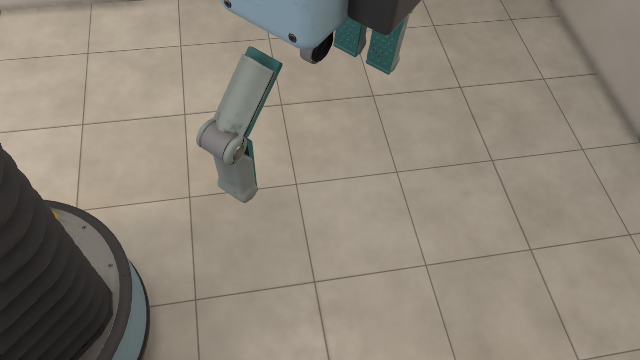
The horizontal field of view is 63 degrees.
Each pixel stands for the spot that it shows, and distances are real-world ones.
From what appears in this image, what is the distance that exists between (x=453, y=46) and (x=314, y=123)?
614 mm

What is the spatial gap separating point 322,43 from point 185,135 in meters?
1.406

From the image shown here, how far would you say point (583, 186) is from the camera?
156.2 cm

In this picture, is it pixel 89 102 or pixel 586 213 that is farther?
pixel 89 102

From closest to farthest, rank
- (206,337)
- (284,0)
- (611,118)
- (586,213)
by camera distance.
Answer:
(284,0) → (206,337) → (586,213) → (611,118)

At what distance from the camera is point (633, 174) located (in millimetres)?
1597

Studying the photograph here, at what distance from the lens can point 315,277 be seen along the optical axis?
1355 mm

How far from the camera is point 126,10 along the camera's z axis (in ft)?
6.091

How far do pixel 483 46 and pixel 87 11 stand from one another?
139.8cm

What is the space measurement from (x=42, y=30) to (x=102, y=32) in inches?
7.80

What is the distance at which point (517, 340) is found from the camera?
1297 mm

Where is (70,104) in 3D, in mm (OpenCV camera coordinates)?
(-765, -231, 1614)

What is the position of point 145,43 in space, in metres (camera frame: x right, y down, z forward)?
(-0.588, -0.460, 1.774)

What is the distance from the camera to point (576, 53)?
1876 millimetres

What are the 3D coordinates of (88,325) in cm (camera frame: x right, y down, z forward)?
(-42.6, 26.8, 96.9)

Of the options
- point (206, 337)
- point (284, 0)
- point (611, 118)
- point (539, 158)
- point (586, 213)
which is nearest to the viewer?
point (284, 0)

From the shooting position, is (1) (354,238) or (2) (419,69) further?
(2) (419,69)

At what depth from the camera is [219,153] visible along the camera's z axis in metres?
0.239

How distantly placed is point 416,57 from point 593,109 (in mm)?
604

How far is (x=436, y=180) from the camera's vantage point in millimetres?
1542

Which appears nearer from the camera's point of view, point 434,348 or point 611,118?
point 434,348

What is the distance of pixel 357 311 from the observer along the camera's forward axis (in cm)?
131.3

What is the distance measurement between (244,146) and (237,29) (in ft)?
5.549
